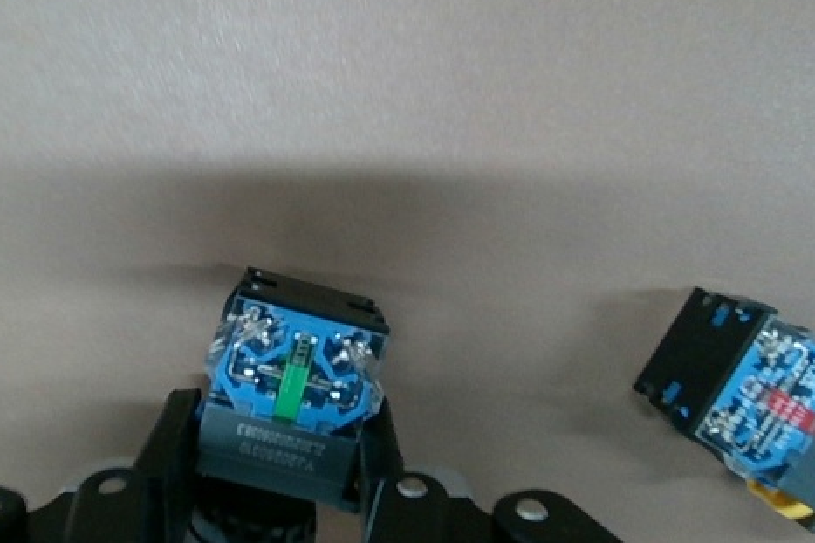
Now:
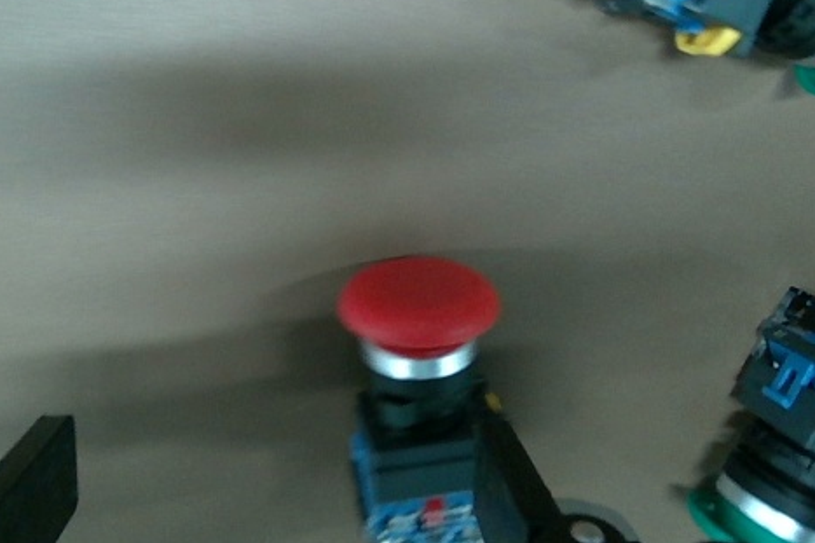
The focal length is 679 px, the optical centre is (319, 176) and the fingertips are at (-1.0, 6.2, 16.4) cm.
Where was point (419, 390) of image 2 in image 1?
out of view
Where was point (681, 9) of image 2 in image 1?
[757, 477]
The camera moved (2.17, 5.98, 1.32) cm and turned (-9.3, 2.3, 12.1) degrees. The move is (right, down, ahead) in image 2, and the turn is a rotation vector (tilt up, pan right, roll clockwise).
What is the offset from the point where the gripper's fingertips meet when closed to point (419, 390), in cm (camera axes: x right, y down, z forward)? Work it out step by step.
Same point in image 1: out of view, so can't triangulate
Depth ≈ 16.6 cm
Right of the camera = (x - centre x) × depth / focal length = (419 - 319) × 16.6 / 679 = 2.4 cm
Down from the camera = (y - centre y) × depth / focal length = (390 - 176) × 16.6 / 679 = 5.2 cm
Offset = (right, down, depth) - fingertips = (2.4, 5.2, 16.6) - (-1.0, 6.2, 16.4) = (3.4, -1.0, 0.2) cm
Between the fingers? maybe
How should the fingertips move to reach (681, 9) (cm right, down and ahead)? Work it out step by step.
Same point in image 1: (757, 477)
Lens distortion: small
With the camera's turn undone = (757, 477) rotated by (9.3, -2.3, -12.1) degrees = (739, 261)
Shift in y = 261 - 9 = 252 px
Pixels from centre = 261 - 176 = 85 px
Depth = (focal length × move down - pixels from centre × move ahead) / shift = (679 × 5.98 - 85 × 1.32) / 252 = (4060.42 - 112.2) / 252 = 3948.22 / 252 = 15.7 cm
Right of the camera = (x - centre x) × depth / focal length = (681 - 319) × 15.7 / 679 = 8.4 cm
Down from the camera = (y - centre y) × depth / focal length = (9 - 176) × 15.7 / 679 = -3.9 cm
Offset = (right, down, depth) - fingertips = (8.4, -3.9, 15.7) - (-1.0, 6.2, 16.4) = (9.4, -10.1, -0.7) cm
Between the fingers? no
